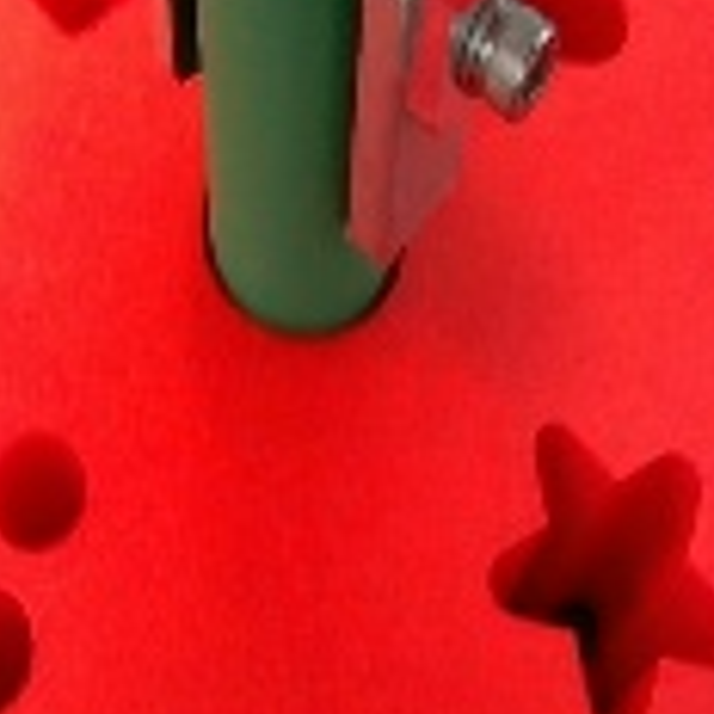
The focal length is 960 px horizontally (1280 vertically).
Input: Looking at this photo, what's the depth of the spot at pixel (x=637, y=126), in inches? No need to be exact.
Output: approximately 7 in
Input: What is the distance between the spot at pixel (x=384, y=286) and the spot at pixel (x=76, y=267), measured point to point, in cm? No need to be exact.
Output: approximately 5 cm
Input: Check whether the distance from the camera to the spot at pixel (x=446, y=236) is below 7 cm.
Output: no
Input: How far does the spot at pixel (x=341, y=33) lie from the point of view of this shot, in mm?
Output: approximately 122 mm
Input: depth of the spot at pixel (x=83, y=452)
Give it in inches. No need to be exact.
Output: approximately 6 in
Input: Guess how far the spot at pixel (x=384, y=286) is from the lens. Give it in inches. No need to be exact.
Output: approximately 6 in
